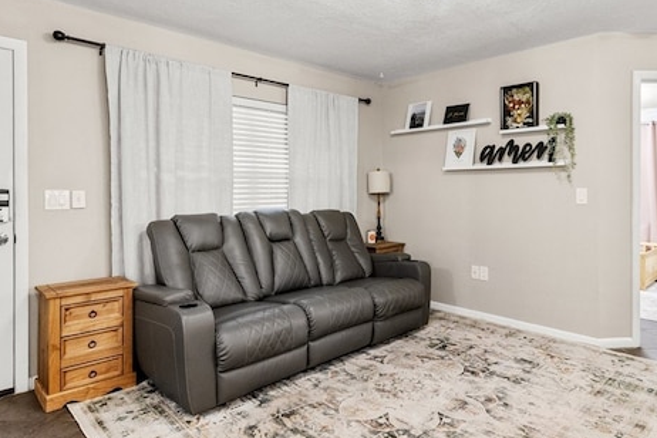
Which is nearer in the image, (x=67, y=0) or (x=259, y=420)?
(x=259, y=420)

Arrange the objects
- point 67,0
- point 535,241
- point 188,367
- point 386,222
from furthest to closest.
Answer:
point 386,222 > point 535,241 > point 67,0 > point 188,367

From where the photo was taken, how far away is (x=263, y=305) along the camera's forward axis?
2.92m

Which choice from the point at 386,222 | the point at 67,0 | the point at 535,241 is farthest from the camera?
the point at 386,222

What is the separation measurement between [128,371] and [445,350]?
2.20 metres

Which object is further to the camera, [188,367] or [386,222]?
[386,222]

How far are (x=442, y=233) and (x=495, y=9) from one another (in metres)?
2.25

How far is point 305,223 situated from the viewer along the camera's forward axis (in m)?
3.83

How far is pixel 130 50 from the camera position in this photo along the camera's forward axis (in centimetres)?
314

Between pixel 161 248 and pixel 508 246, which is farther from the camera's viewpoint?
pixel 508 246

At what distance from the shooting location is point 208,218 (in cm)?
330

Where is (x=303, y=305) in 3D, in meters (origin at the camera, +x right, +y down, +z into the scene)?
(-0.15, 0.58, 2.86)

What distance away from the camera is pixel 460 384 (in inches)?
103

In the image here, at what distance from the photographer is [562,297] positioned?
3397 millimetres

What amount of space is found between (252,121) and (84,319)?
207 cm

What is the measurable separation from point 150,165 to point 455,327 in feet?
9.44

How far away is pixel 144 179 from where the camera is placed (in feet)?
10.5

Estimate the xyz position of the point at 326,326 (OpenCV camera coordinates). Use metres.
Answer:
(0.00, 0.72, 2.87)

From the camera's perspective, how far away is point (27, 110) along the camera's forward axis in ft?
9.31

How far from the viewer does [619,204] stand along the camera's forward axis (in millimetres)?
3158

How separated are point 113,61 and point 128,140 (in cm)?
55

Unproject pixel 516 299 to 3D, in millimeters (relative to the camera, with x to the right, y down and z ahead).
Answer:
(1743, 741, 3703)

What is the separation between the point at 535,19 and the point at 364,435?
2963mm
